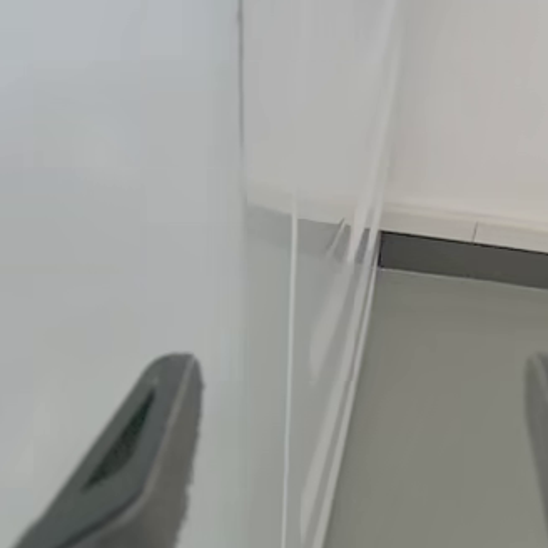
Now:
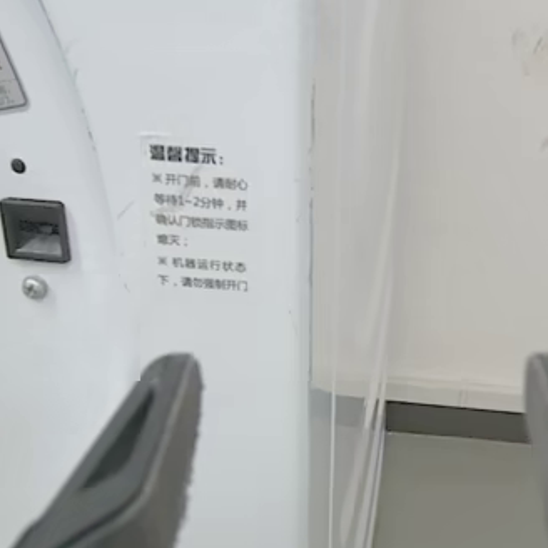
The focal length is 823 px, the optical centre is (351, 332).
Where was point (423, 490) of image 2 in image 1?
[419, 342]
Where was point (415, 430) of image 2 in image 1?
[413, 267]
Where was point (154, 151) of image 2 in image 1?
out of view
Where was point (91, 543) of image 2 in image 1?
on the gripper
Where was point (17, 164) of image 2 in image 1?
out of view
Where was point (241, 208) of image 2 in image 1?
out of view
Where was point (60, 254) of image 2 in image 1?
out of view
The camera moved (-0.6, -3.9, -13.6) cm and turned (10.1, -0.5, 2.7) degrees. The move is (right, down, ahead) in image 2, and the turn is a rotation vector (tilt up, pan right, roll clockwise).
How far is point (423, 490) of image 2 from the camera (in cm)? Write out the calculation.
Same point in image 1: (419, 342)
Lens distortion: small
Without the rotation = (419, 342) rotated by (-10.1, 0.5, -2.7) degrees = (431, 485)
Parallax in x = 431 - 423 = 8 px, too small to triangulate
Depth ≈ 93.7 cm
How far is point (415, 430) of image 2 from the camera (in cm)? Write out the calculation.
Same point in image 1: (413, 267)
Lens distortion: small
Without the rotation = (413, 267) rotated by (-10.1, 0.5, -2.7) degrees = (421, 409)
Parallax in y = 409 - 430 = -21 px
Pixels from centre = 409 - 332 = 77 px
Depth = (focal length * move down - pixels from centre * move ahead) / parallax = (823 * (-3.9) - 77 * (-13.6)) / (-21) = (-3209.7 - (-1047.2)) / (-21) = -2162.5 / (-21) = 103.0 cm
